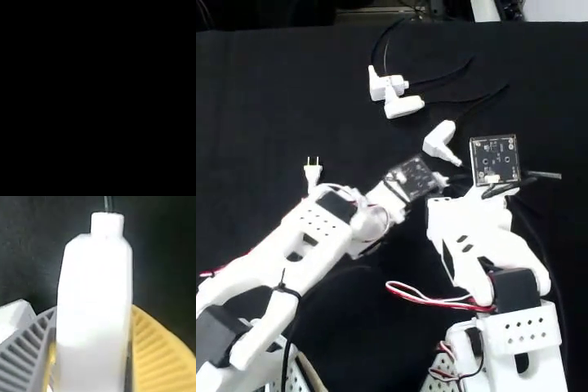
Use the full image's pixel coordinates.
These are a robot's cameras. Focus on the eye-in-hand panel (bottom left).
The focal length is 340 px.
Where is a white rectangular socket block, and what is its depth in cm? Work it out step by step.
Pixel: (92, 314)
Edges: (56, 307), (131, 311)
Size in the image = √((131 − 56)² + (311 − 307)²) = 75 px
Real size ≈ 2.2 cm
Distance from the camera = focal length × real size ÷ size in the image = 340 × 2.2 ÷ 75 = 10.0 cm
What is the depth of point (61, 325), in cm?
10.1
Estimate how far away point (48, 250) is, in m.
0.152
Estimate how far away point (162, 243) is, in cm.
14.5
